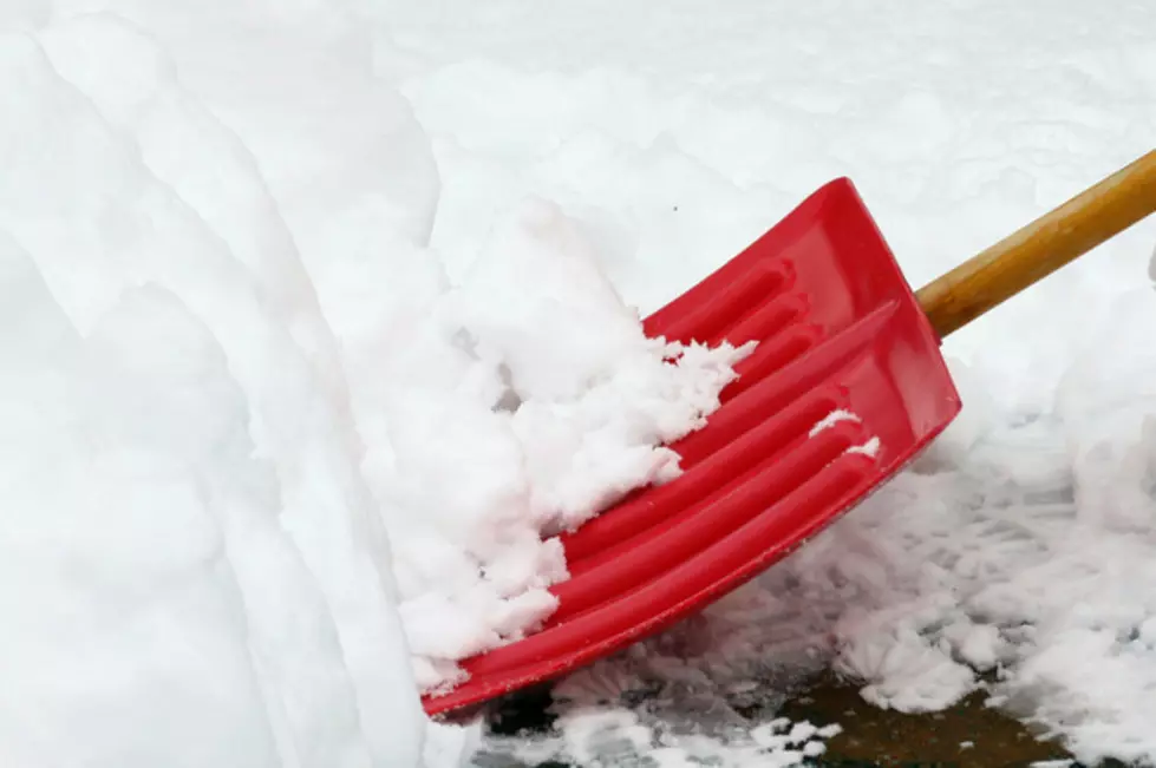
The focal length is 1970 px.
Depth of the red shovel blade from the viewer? Relative to the camera, the red shovel blade sits at a depth of 118.6 cm.
